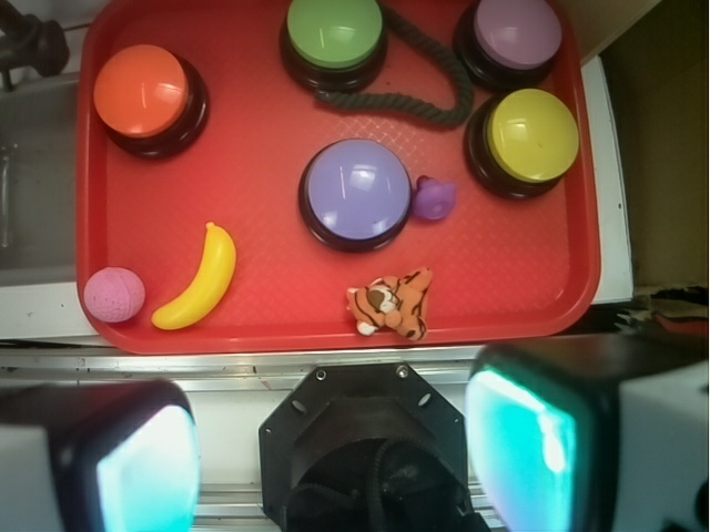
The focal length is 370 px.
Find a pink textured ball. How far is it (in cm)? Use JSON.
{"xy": [113, 293], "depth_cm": 24.8}
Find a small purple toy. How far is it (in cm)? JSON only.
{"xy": [435, 197], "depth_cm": 27.0}
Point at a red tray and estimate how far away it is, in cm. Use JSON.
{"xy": [256, 238], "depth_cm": 28.8}
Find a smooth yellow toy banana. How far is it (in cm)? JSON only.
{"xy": [200, 279], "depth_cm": 26.2}
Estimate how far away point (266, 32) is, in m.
0.294
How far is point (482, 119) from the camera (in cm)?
27.9
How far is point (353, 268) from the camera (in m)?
0.289
